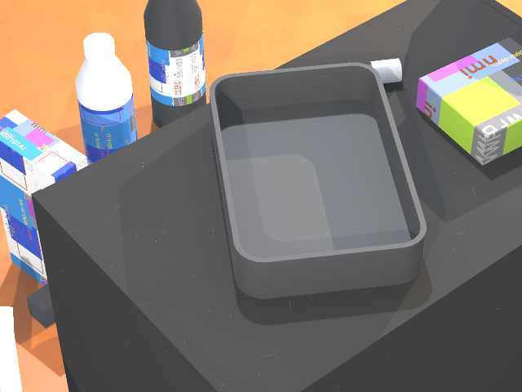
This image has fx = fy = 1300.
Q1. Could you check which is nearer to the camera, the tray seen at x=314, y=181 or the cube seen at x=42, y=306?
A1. The tray.

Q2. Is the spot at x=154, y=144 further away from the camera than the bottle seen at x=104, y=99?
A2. Nope.

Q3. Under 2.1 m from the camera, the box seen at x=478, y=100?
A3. Yep.

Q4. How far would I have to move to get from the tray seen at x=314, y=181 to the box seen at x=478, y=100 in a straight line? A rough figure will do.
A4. 0.14 m.

